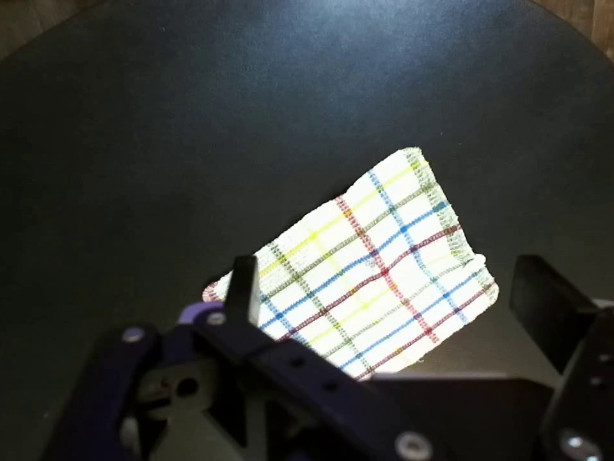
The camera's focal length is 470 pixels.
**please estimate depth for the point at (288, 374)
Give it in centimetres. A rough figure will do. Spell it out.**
Nine centimetres

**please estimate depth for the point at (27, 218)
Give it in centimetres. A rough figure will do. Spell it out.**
Forty-five centimetres

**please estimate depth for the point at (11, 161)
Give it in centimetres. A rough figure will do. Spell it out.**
Forty-two centimetres

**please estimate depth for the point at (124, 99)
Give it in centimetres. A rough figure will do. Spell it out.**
Forty-two centimetres

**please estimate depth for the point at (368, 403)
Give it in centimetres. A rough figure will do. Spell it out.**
Eight centimetres

